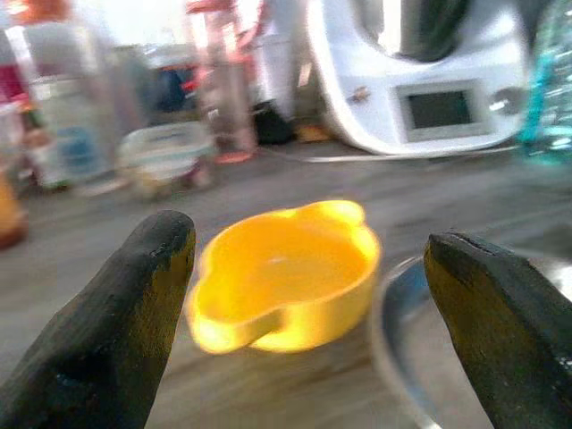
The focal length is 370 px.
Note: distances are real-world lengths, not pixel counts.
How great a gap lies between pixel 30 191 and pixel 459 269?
1.902ft

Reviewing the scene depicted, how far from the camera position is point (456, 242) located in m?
0.09

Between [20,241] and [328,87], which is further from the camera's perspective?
[328,87]

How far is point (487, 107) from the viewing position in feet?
1.62

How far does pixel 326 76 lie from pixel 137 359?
0.49 meters

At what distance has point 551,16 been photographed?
0.42 m

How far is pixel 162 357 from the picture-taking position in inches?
3.12

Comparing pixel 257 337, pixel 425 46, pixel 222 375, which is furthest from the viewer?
pixel 425 46

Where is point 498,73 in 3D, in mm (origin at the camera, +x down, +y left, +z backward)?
(-199, -295, -514)

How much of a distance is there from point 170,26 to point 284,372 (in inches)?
23.99

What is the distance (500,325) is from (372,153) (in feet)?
1.53

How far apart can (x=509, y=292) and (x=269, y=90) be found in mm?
602

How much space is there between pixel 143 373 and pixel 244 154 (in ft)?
1.64

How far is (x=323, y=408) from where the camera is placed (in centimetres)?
18.8

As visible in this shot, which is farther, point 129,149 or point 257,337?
point 129,149

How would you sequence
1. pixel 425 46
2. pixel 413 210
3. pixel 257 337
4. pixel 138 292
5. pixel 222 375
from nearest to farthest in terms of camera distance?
pixel 138 292, pixel 257 337, pixel 222 375, pixel 413 210, pixel 425 46

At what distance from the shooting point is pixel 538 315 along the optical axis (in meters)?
0.06

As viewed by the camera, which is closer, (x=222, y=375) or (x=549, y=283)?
(x=549, y=283)

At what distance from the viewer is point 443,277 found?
0.09m

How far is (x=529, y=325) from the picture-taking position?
6.4 centimetres

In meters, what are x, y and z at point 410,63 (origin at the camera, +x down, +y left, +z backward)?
(-0.214, -0.171, -0.515)

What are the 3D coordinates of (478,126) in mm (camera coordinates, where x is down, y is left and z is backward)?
(-117, -252, -485)

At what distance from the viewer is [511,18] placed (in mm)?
541
